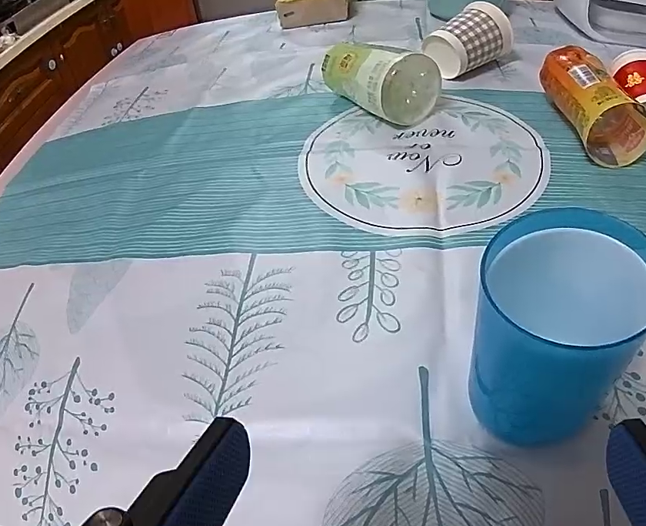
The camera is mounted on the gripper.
Between the grey checked paper cup at pixel 471,36 and pixel 378,291, how far is it (mm)?
roughly 309 millimeters
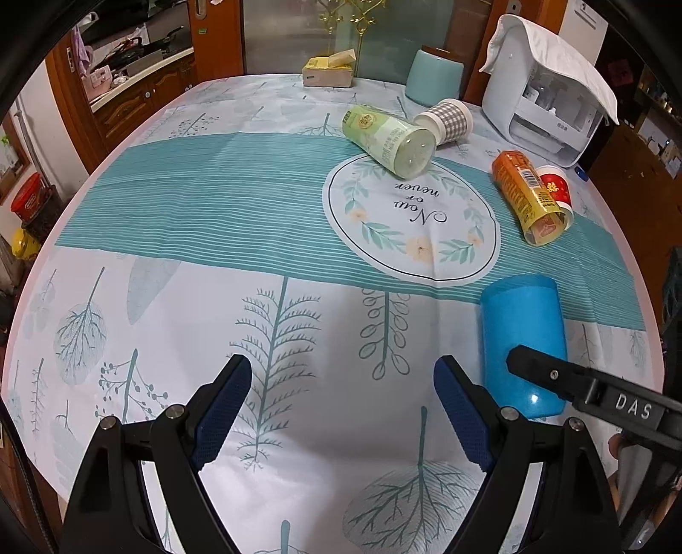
Between the orange bottle at pixel 526,196 and the checked paper cup at pixel 446,121, how far is it (mm)?
roughly 154 millimeters
